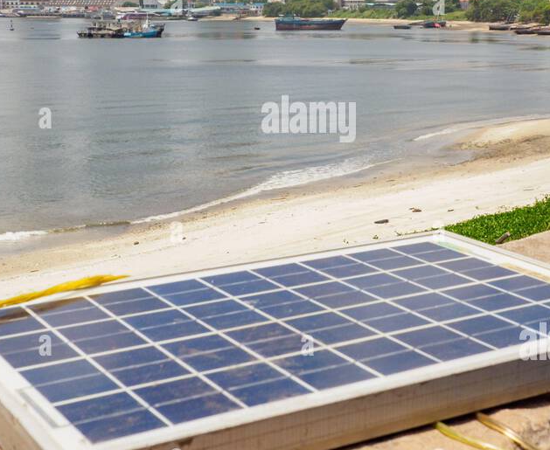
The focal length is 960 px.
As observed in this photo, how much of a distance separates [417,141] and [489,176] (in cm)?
1357

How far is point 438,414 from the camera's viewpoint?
293cm

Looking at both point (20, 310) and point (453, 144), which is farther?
point (453, 144)

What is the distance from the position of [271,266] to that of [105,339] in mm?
1014

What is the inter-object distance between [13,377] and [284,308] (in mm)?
1046

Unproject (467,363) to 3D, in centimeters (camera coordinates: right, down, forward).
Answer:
(58, 42, 294)

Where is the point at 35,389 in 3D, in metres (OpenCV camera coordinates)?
(-0.67, 0.45, 2.74)

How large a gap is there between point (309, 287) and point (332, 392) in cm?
100

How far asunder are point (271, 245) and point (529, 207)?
270 inches

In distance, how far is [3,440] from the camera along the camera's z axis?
2.72m

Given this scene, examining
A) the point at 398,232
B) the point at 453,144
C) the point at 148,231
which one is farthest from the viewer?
the point at 453,144

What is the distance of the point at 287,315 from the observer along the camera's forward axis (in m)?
3.43

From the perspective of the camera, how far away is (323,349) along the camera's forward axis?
3073 mm

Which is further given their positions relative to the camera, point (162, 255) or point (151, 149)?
point (151, 149)

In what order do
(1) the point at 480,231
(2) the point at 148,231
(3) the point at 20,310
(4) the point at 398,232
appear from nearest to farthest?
(3) the point at 20,310 → (1) the point at 480,231 → (4) the point at 398,232 → (2) the point at 148,231

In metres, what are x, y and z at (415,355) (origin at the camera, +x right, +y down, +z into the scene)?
(0.44, 0.41, 3.03)

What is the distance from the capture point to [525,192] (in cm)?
2731

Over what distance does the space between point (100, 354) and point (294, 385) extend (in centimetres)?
62

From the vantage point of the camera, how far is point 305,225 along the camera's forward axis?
84.4 feet

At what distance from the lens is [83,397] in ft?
8.84

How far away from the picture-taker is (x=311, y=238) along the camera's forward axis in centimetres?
2384

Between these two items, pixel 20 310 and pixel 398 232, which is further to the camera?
pixel 398 232

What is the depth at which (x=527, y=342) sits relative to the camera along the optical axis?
10.2ft
